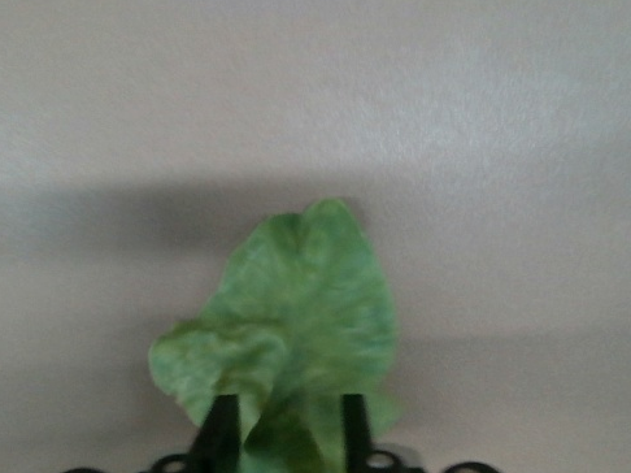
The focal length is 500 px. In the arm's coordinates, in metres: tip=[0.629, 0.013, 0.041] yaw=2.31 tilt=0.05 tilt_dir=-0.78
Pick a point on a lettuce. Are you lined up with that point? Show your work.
Lettuce: pixel (288, 347)
Going straight down, the gripper lands at: (289, 420)
Error right in the image: about 0.000 m
Error up in the image: about 0.022 m
Image right, in the arm's axes = (cos(yaw), sin(yaw)) = (cos(2.31), sin(2.31)) = (-0.674, 0.739)
Image up, in the arm's axes = (-sin(yaw), cos(yaw)) = (-0.739, -0.674)
Move = error right * image right + error up * image up = 0.000 * (-0.674, 0.739) + 0.022 * (-0.739, -0.674) = (-0.016, -0.015) m
Target = tip + move = (0.629, 0.013) + (-0.016, -0.015) = (0.613, -0.002) m
Length of the move = sqrt((-0.016)^2 + (-0.015)^2) = 0.022 m
Lined up (within 0.02 m)? 0.022 >= 0.02, so no
